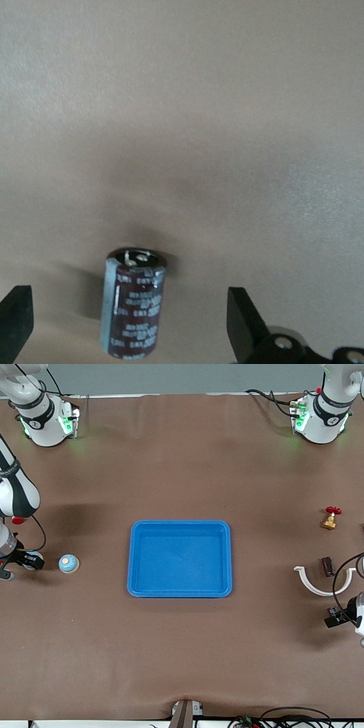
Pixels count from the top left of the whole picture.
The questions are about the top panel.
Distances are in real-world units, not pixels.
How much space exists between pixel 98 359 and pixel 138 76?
0.157m

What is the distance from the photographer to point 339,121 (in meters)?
0.179

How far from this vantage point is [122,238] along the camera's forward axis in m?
0.175

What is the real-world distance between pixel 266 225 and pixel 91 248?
95 millimetres

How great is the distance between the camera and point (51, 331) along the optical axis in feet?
0.587

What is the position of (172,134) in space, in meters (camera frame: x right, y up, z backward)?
(-0.005, 0.024, -0.169)

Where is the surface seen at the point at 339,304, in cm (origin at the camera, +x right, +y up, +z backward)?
(8.9, -7.0, -19.7)

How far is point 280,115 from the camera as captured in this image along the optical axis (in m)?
0.175

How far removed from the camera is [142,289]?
152 mm

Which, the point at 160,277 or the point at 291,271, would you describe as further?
the point at 291,271

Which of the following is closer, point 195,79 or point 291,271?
point 195,79

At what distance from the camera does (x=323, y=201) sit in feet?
0.607

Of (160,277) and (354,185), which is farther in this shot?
(354,185)

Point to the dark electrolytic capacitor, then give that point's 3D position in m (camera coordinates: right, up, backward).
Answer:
[133,304], at (-0.023, -0.057, -0.153)

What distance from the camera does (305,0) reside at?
0.167m

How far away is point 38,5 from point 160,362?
0.201 metres

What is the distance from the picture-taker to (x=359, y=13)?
171 millimetres

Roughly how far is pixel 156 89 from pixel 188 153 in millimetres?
36
